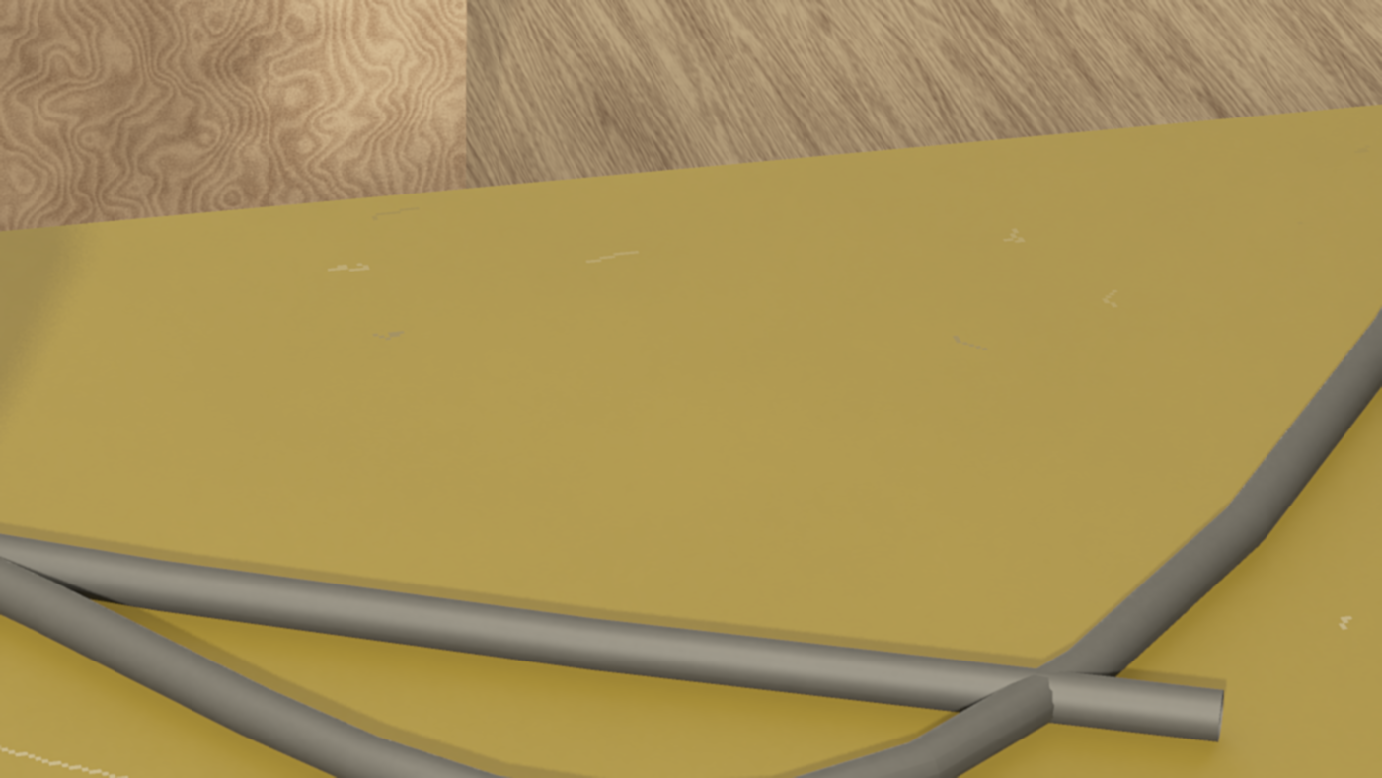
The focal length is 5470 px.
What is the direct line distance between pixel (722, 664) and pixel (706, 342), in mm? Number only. 94
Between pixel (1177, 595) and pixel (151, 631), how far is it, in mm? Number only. 127
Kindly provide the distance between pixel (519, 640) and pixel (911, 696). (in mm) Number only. 49
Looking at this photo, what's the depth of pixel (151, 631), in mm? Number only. 665
